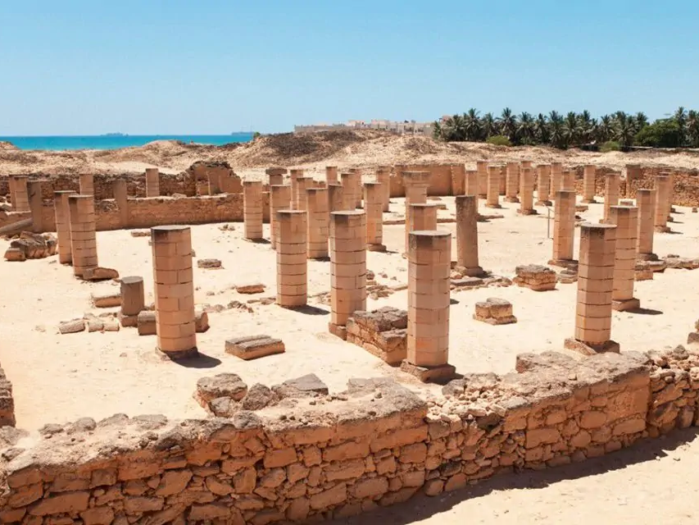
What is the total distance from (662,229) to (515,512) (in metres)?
22.4

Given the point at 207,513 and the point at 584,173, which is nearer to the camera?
the point at 207,513

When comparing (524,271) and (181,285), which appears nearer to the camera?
(181,285)

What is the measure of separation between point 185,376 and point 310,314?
4260mm

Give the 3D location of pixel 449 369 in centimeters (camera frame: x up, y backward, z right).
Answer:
(-166, -1144, 155)

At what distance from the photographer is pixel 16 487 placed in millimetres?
6279

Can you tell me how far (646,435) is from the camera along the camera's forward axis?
9177mm

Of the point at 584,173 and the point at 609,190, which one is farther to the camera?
the point at 584,173

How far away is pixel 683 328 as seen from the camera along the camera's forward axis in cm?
1413

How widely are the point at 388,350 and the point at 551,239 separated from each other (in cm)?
1572

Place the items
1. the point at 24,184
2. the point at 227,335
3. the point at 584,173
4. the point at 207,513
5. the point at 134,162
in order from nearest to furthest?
the point at 207,513 → the point at 227,335 → the point at 24,184 → the point at 584,173 → the point at 134,162

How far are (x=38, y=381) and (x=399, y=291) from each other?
8.65 m

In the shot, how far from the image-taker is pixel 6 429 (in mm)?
7111

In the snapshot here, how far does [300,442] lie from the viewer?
7214 mm

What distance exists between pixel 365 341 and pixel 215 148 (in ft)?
151

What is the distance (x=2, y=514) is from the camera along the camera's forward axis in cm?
625

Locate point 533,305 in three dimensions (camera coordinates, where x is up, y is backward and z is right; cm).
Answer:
(-96, -1634, 410)

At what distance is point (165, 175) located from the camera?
108ft

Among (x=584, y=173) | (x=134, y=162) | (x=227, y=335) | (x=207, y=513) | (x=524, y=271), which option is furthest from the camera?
(x=134, y=162)

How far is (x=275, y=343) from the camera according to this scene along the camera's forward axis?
12.9 m

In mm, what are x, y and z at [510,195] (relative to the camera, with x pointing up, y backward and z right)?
(3403, -37343, 8179)

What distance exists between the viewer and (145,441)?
673 cm

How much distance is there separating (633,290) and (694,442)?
7.94 metres
